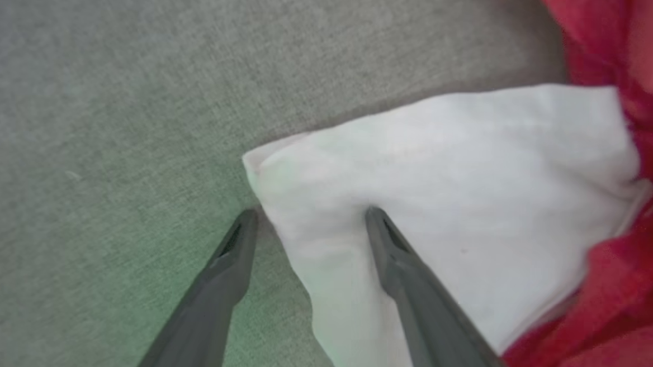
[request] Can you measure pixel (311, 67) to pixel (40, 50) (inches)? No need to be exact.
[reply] Around 3 inches
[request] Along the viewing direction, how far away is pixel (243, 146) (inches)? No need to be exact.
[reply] Around 4 inches
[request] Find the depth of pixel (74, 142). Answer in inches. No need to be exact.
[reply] Around 3 inches
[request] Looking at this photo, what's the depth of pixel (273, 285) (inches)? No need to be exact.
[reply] Around 4 inches
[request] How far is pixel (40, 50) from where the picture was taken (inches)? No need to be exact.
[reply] Around 3 inches
